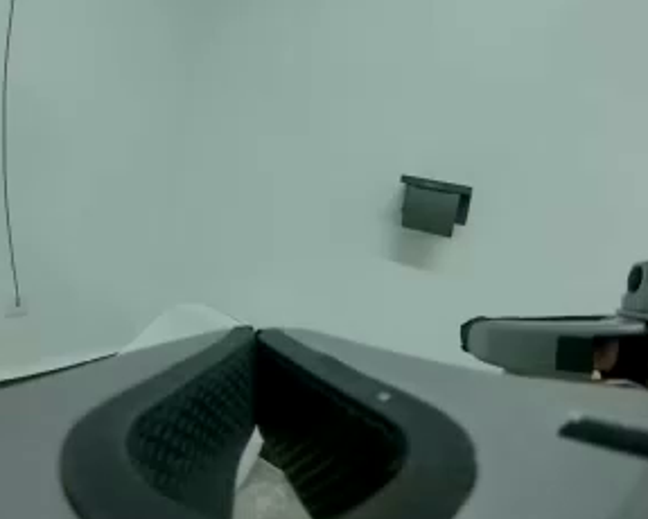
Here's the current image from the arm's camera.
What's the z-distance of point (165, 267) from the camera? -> approximately 147.1 cm
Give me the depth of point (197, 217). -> approximately 135.5 cm
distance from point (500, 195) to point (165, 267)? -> approximately 134.1 cm
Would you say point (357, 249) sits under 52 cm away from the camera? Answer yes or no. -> no
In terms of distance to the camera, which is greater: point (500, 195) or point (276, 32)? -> point (276, 32)
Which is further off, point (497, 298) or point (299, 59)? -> point (299, 59)
